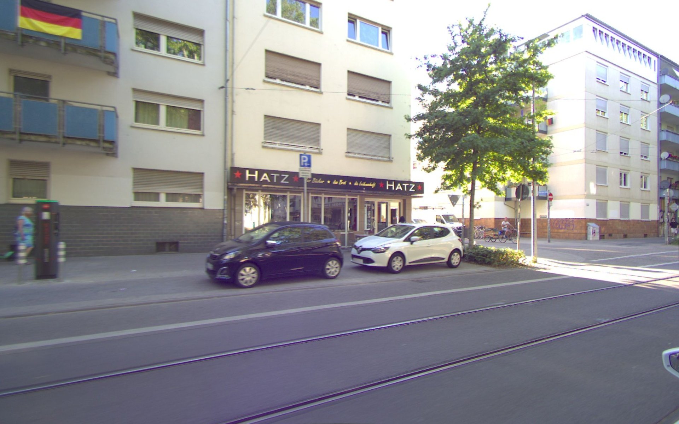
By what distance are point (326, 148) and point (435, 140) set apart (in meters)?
5.07

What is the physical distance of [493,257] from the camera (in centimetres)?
1295

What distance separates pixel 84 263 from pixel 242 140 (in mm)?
7069

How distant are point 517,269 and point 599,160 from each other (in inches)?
992

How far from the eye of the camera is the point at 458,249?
1197cm

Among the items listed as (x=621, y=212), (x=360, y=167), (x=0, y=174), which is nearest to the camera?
(x=0, y=174)

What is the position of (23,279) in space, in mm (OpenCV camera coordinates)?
(-7165, 1408, 7826)

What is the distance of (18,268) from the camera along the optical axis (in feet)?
30.4

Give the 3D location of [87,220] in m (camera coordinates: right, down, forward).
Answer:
(-8.73, 0.20, 11.97)

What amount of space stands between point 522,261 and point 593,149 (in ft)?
72.9

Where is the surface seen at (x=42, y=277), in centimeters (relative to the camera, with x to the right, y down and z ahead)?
(-699, 140, 813)

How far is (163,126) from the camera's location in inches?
521

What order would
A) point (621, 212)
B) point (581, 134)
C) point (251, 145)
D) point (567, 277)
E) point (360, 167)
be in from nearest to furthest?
point (567, 277) → point (251, 145) → point (360, 167) → point (581, 134) → point (621, 212)

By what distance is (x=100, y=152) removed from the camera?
12129 millimetres

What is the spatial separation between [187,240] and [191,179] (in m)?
2.30

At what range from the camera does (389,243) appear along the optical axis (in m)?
10.4

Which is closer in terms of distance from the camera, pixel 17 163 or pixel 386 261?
pixel 386 261

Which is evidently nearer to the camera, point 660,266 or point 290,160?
point 660,266

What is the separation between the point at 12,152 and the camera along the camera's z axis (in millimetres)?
11033

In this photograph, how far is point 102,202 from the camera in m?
12.2

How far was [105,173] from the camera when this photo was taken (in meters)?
12.2

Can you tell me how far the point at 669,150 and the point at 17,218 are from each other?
54.5 metres

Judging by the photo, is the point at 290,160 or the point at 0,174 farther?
the point at 290,160
